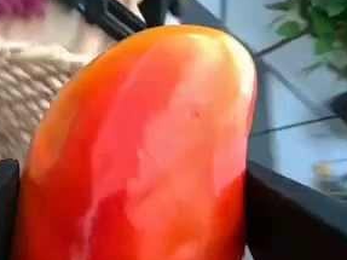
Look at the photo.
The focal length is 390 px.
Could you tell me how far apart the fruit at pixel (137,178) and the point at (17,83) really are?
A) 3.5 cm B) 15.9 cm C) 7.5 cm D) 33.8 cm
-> D) 33.8 cm
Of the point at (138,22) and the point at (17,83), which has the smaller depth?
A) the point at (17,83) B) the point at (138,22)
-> A) the point at (17,83)
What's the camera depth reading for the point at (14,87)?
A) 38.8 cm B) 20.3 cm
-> A) 38.8 cm
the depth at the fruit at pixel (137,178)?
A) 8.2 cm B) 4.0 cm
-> A) 8.2 cm
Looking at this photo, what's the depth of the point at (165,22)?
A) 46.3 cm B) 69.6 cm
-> A) 46.3 cm
